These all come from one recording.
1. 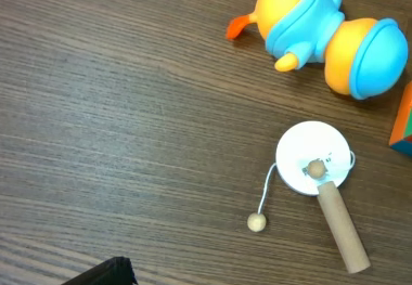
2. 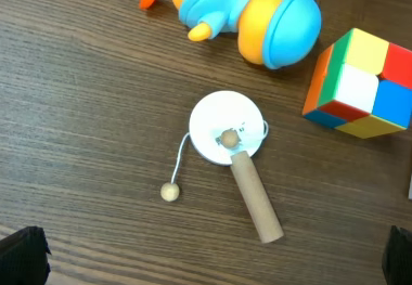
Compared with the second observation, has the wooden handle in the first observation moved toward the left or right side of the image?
right
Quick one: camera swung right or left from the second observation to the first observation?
left
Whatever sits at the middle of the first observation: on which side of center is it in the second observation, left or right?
left
